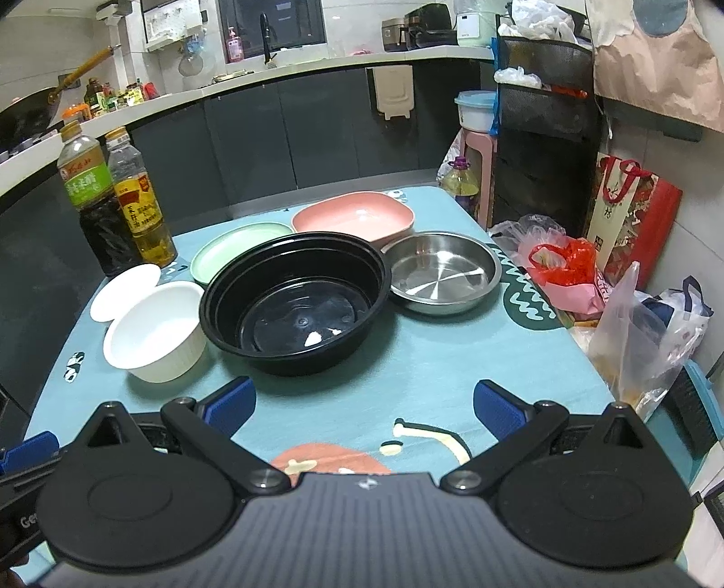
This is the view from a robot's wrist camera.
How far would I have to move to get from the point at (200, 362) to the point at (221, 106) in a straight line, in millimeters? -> 1567
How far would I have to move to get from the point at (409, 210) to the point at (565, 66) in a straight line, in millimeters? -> 746
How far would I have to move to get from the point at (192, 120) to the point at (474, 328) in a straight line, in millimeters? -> 1478
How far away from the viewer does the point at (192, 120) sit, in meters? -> 1.18
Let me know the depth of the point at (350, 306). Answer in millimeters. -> 315
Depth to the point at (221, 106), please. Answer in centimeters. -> 135
